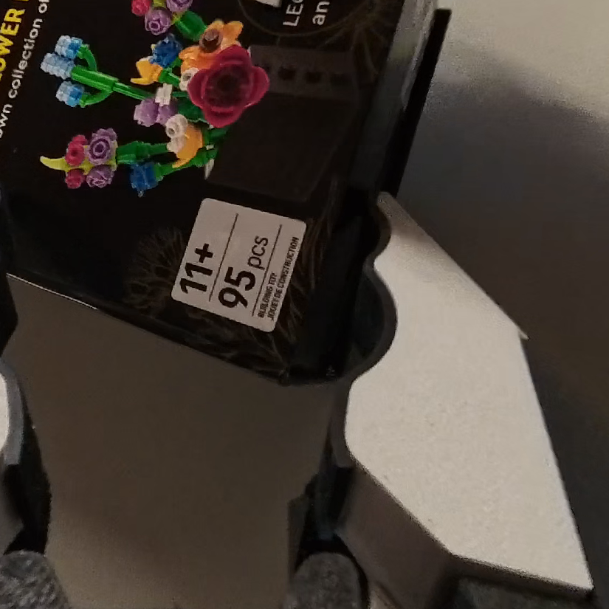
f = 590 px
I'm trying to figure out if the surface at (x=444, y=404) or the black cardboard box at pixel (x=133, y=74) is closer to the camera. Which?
surface at (x=444, y=404)
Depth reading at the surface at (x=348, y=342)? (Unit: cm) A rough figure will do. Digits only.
15
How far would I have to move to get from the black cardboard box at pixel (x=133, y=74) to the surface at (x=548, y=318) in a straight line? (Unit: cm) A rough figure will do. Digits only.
12
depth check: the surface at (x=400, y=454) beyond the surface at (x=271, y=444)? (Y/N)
N
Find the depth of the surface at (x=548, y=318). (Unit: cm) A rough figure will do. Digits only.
17
